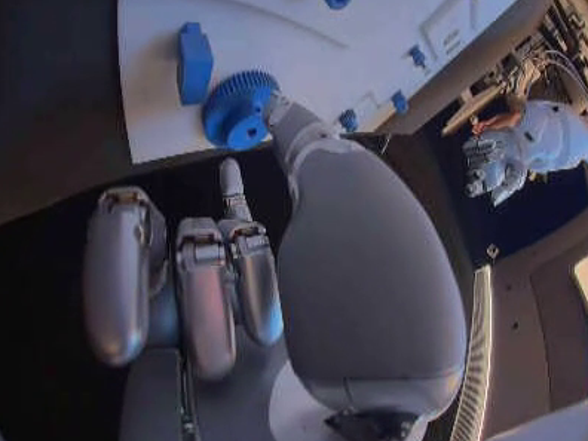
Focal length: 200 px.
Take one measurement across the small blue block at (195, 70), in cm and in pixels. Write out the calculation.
Real size ~ 3.1 cm
Opposite edges: (195, 23), (195, 104)
Size in the image = 104 - 23 = 81 px
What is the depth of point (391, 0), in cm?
9.6
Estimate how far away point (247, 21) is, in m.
0.085
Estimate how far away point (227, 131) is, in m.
0.125
